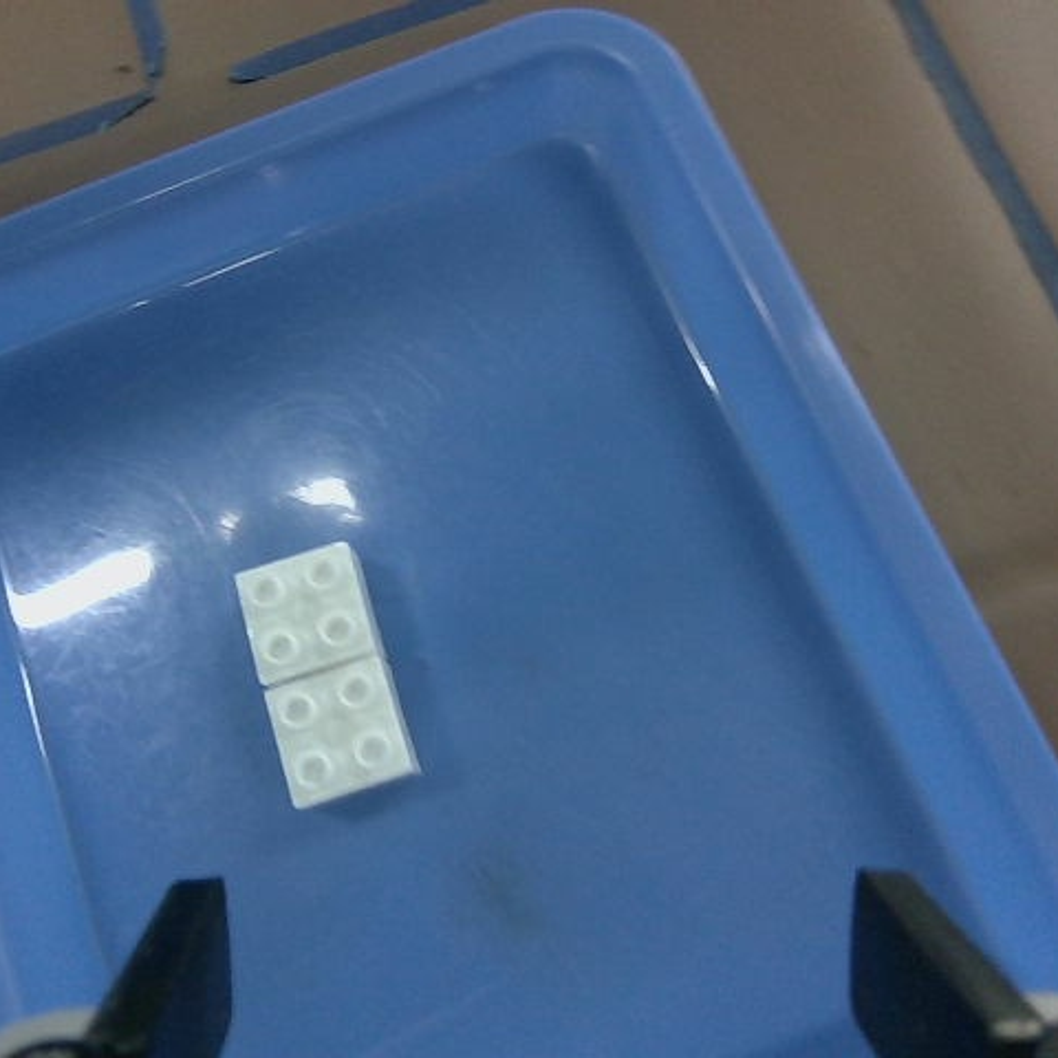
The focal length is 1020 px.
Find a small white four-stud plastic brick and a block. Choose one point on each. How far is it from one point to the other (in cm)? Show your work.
Small white four-stud plastic brick: at (314, 638), depth ≈ 27.0 cm
Block: at (338, 721), depth ≈ 26.4 cm
Gap across the image ≈ 2.2 cm
Depth gap = 27.0 - 26.4 = 0.6 cm
Total distance = √(gap across the image² + depth gap²) = √(2.2² + 0.6²) = 2.3 cm
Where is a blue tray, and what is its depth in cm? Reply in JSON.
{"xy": [466, 318], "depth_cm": 31.2}
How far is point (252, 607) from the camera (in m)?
0.27
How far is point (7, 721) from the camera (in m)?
0.28
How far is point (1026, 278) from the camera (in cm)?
30.0
